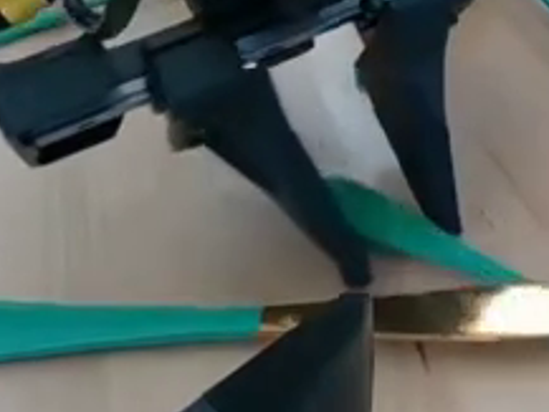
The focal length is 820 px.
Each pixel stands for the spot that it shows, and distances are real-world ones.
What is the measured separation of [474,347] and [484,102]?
11.5 centimetres

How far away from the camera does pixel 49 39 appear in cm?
39.7

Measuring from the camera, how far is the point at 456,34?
34.7 cm

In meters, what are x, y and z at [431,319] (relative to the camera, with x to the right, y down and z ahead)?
(0.047, 0.034, 0.240)

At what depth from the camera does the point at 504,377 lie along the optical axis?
0.733ft

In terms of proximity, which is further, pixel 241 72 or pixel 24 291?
pixel 24 291

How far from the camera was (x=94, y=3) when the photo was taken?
1.348 ft

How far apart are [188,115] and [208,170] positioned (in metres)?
0.079

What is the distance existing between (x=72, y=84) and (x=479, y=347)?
0.133 meters

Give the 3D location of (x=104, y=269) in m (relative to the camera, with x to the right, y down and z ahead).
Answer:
(-0.053, 0.020, 0.283)

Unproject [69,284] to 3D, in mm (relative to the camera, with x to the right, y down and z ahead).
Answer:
(-63, 25, 281)

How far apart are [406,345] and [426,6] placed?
0.345ft

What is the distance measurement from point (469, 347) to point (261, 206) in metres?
0.093

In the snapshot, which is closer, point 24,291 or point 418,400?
point 418,400

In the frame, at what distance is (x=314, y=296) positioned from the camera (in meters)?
0.258

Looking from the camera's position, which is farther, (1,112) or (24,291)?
(24,291)

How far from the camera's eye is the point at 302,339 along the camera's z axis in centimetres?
9.0

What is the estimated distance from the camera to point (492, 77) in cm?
32.2

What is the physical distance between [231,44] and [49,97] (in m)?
0.049

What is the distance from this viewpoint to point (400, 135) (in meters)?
0.263

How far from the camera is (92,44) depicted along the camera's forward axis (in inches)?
9.34
